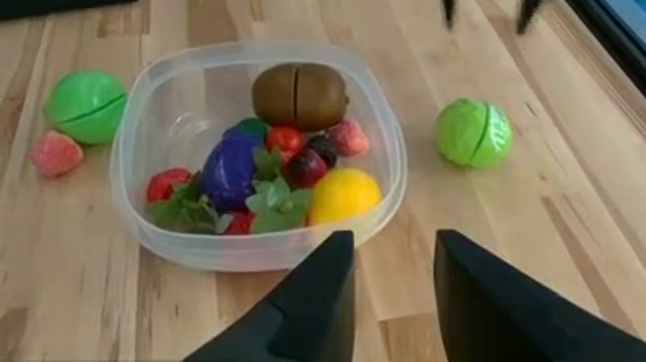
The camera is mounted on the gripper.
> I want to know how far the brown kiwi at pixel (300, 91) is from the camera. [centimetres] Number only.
35.8
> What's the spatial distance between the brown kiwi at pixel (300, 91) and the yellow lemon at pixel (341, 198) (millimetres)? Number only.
92
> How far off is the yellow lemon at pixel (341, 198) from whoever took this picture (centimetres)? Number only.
30.2
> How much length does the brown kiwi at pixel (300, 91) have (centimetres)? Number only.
6.4
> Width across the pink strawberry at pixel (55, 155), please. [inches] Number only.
1.1
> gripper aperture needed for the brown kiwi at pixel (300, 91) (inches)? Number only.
1.8
